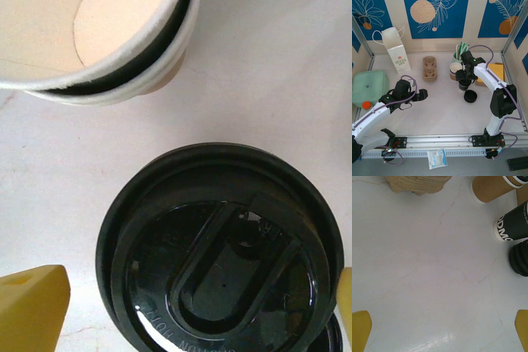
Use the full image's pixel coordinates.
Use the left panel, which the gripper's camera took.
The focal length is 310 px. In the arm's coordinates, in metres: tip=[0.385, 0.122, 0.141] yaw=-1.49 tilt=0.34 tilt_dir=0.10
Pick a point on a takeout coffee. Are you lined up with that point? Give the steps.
Takeout coffee: pixel (221, 258)
Going straight down, the gripper lands at: (204, 280)
Error right in the picture ≈ 0.005 m
Error up in the picture ≈ 0.008 m
Picture right, in the arm's axes = (cos(yaw), sin(yaw)) = (cos(-1.49), sin(-1.49)) = (0.081, -0.997)
Picture up, in the arm's axes = (-sin(yaw), cos(yaw)) = (0.997, 0.081)
Move = error right * picture right + error up * picture up = 0.005 * (0.081, -0.997) + 0.008 * (0.997, 0.081) = (0.008, -0.004) m
Goal = tip + move = (0.385, 0.122) + (0.008, -0.004) = (0.393, 0.118) m
Length of the move = sqrt(0.008^2 + (-0.004)^2) = 0.009 m
Lined up (within 0.02 m)? 0.009 < 0.02, so yes
